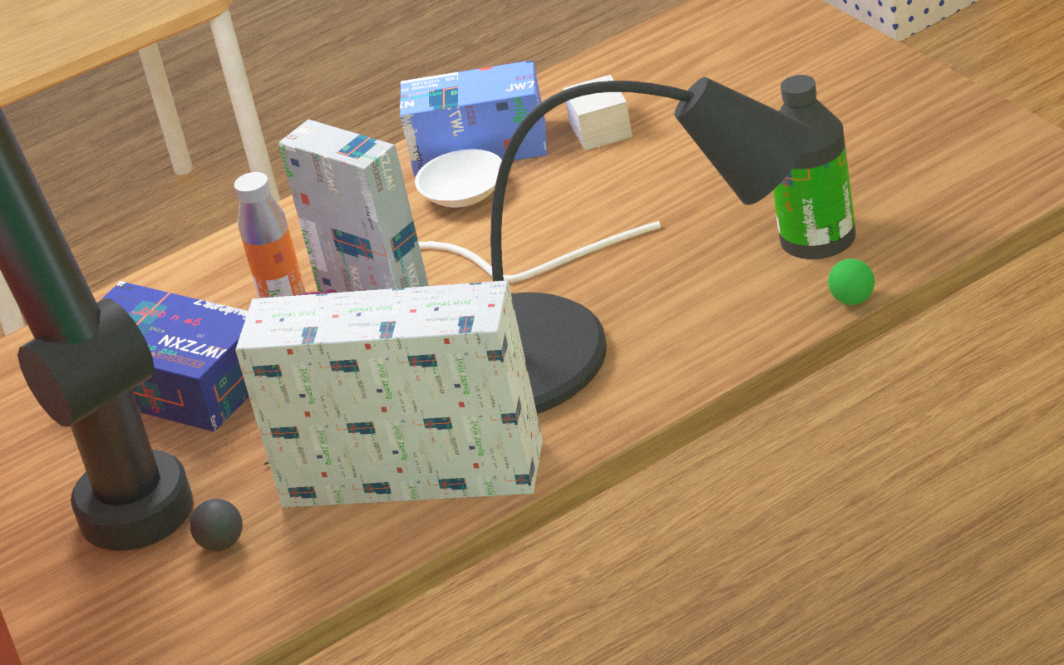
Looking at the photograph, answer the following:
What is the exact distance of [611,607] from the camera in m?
3.084

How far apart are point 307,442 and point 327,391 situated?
5.8 cm

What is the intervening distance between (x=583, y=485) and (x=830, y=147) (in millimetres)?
375

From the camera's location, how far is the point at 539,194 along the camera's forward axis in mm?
2555

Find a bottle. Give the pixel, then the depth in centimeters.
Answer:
[267,239], 241.9 centimeters

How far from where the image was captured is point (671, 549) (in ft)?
10.319

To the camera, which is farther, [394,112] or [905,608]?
[394,112]

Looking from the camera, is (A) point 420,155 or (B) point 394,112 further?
(B) point 394,112

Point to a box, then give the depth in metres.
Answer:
(352,209), 2.318 metres

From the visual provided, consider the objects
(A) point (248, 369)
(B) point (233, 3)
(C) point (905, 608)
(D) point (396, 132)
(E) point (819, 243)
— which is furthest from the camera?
(B) point (233, 3)

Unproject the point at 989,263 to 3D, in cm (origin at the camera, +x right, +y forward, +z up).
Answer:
(40.1, 237.8, 6.1)

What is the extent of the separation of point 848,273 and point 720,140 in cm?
23.0

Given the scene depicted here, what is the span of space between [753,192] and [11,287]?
23.26 inches

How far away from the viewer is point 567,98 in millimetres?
2169

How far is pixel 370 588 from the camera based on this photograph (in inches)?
84.43

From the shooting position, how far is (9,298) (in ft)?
11.478

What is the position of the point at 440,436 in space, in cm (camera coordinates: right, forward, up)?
(-7.4, 217.7, -8.4)

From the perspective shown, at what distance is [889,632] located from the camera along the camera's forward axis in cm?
297.5

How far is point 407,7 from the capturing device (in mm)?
4287
